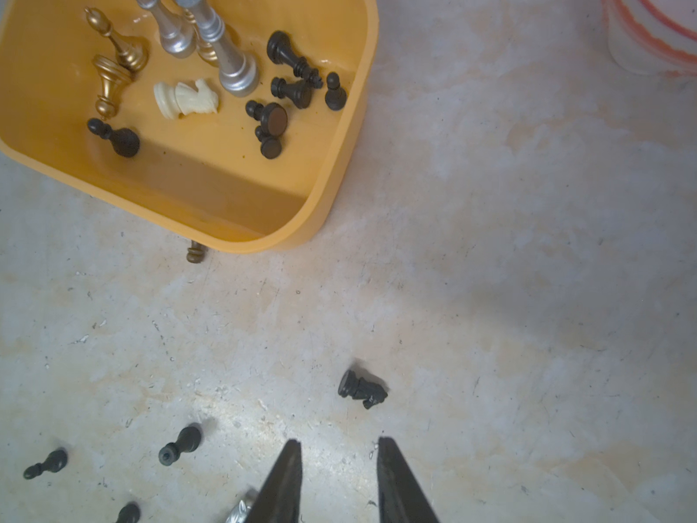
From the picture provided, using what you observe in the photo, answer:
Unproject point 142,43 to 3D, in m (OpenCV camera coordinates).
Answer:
(-0.171, -0.168, 0.246)

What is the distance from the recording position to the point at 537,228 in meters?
0.20

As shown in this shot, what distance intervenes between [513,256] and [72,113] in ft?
1.14

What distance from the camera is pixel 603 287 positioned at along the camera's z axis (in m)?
0.19

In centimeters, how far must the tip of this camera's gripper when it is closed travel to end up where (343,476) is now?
13.6

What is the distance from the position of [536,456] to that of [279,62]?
1.021ft

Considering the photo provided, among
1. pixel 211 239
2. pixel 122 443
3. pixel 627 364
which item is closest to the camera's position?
pixel 211 239

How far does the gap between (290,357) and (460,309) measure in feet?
0.41

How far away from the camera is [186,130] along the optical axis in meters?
0.24

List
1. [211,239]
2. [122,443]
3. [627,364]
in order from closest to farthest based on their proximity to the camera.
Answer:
[211,239] < [627,364] < [122,443]

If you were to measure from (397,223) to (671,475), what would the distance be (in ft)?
0.71

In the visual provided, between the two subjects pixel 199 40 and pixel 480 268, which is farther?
pixel 199 40

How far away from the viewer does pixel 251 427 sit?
210 millimetres

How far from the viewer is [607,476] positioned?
17.8 centimetres

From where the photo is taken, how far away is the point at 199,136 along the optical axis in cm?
23.5

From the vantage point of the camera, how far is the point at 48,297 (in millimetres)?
244

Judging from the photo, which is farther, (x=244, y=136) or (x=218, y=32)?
(x=244, y=136)

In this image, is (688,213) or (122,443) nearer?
(688,213)

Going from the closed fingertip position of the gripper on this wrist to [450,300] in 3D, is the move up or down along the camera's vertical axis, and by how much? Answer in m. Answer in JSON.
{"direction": "up", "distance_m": 0.029}

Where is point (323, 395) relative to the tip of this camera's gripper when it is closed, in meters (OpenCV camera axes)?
(-0.016, 0.035, 0.113)

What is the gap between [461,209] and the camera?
205mm

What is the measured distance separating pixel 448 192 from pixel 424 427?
150mm

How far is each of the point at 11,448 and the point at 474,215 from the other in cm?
41.6

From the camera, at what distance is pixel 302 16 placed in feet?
0.69

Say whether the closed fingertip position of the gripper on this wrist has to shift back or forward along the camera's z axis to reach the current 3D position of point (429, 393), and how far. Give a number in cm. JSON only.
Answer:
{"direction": "forward", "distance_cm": 10.3}

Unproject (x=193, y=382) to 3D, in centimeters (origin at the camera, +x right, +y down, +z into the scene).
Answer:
(-12.0, 8.8, 22.0)

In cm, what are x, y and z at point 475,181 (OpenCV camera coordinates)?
(8.6, -5.1, 20.5)
